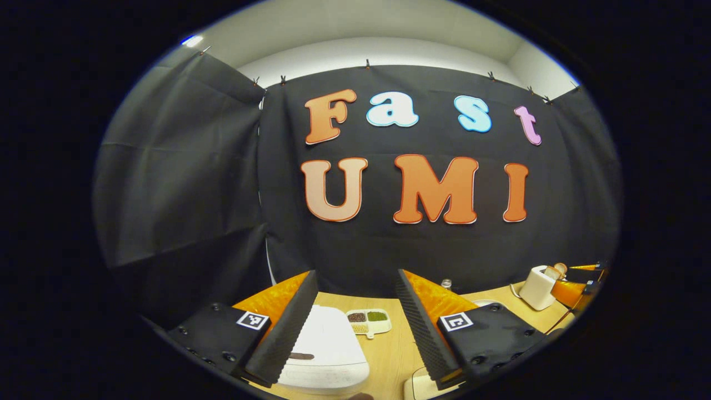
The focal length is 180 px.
- pixel [244, 261] camera range (centimeters): 76.9
- pixel [324, 159] range from camera (centimeters): 80.8
- estimated depth of pixel [376, 286] (centimeters): 74.7
- pixel [225, 166] z-depth (centimeters): 66.0
- viewer distance to pixel [265, 134] (centimeters): 90.1
